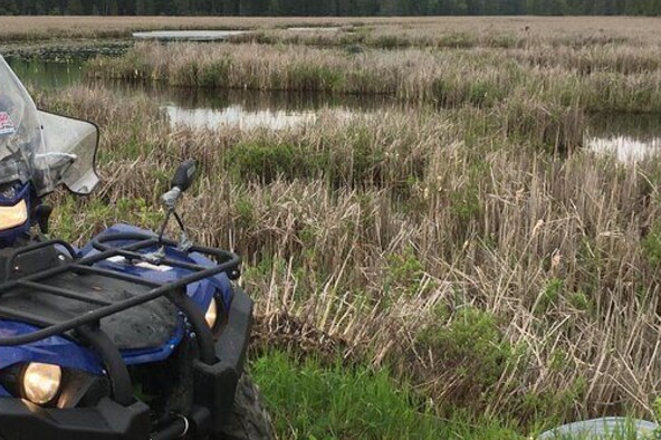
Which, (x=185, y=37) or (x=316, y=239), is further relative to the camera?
(x=185, y=37)

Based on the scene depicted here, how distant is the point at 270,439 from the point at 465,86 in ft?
44.6

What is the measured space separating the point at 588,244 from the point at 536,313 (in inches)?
47.2

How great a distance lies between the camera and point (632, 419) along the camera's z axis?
3.48 metres

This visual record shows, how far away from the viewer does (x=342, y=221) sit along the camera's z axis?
613cm

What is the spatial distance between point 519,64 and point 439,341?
16295 millimetres

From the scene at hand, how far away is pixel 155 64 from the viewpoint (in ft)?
69.4

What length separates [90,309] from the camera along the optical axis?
7.49ft

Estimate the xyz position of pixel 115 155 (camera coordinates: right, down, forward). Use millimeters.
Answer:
(-2308, -689, 8533)

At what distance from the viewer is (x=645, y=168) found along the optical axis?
8.04 m

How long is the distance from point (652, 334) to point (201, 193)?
361 cm

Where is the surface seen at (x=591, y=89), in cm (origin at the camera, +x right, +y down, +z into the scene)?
(508, -254, 1599)

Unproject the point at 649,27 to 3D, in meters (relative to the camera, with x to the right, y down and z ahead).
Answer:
(16.86, -10.21, 43.56)

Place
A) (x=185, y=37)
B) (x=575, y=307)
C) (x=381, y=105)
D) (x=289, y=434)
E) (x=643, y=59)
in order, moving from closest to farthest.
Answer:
(x=289, y=434) → (x=575, y=307) → (x=381, y=105) → (x=643, y=59) → (x=185, y=37)

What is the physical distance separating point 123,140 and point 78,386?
793 centimetres

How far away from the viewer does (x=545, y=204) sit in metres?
6.65

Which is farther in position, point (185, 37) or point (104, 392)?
point (185, 37)

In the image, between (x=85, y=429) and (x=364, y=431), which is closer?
(x=85, y=429)

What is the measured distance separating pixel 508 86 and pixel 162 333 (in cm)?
1389

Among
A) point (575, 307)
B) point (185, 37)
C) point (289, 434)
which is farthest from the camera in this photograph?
point (185, 37)

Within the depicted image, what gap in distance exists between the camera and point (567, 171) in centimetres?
779

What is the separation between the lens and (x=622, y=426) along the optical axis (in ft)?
11.3

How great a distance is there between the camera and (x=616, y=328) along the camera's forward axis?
457cm
